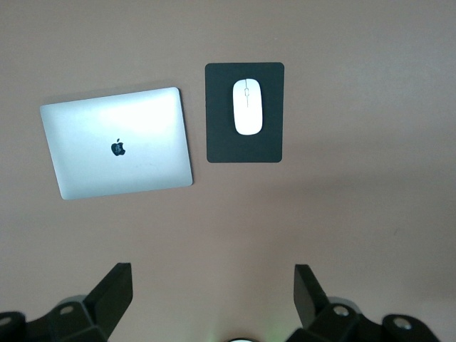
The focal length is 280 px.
Is the width of the mouse above 37 millimeters?
[A] Yes
[B] No
Answer: A
The silver laptop: how wide?
[A] 210 millimeters
[B] 144 millimeters
Answer: A
Give the true size of the silver laptop along its longest axis.
[A] 511 millimeters
[B] 854 millimeters
[C] 306 millimeters
Answer: C
What is the longest measurement of the mouse?
[A] 29 millimeters
[B] 112 millimeters
[C] 58 millimeters
[D] 220 millimeters
Answer: B
